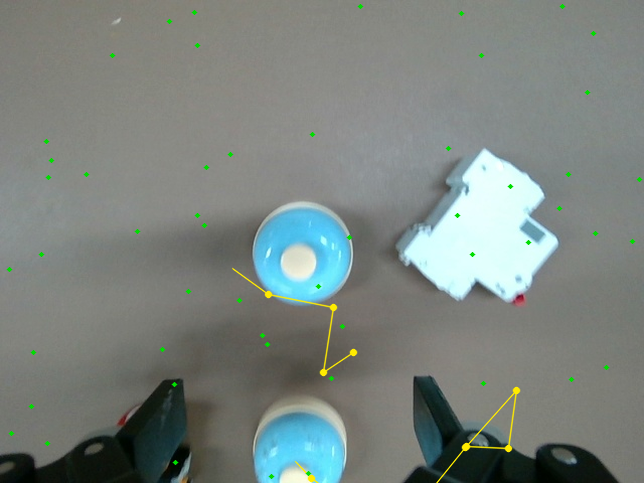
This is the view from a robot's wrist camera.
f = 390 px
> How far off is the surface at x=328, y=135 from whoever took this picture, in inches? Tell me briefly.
Looks like 9.7 in.
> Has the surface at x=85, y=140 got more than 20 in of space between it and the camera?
no
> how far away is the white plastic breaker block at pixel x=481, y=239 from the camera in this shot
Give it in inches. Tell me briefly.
Maybe 8.5 in.
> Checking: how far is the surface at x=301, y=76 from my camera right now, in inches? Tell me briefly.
Roughly 9.5 in from the viewpoint.
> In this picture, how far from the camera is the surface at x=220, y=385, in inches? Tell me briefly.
Somewhere near 10.5 in.
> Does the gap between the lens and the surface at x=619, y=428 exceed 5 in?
yes
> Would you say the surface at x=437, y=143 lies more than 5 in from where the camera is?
yes
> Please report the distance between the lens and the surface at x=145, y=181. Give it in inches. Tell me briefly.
Somewhere near 10.0 in.
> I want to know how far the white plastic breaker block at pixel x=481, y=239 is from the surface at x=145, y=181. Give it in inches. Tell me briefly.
Straight line: 8.3 in.
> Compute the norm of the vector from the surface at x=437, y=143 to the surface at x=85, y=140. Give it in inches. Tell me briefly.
Roughly 8.9 in in a straight line.
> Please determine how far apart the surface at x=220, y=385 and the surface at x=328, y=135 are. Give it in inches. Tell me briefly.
I'd say 7.2 in.
